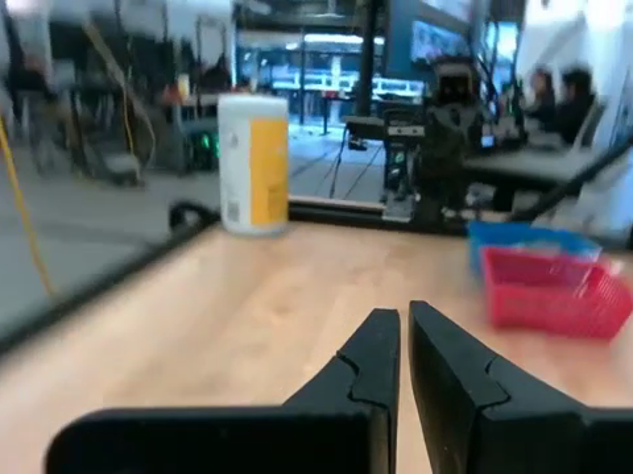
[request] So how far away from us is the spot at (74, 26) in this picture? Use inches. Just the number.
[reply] 147.8
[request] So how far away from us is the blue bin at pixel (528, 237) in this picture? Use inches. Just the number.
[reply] 23.4
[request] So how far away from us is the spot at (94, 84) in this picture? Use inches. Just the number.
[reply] 153.9
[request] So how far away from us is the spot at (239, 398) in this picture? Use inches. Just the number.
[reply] 13.8
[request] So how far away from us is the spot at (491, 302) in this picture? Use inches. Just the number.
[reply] 17.3
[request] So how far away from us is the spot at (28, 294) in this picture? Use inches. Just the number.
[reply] 87.6
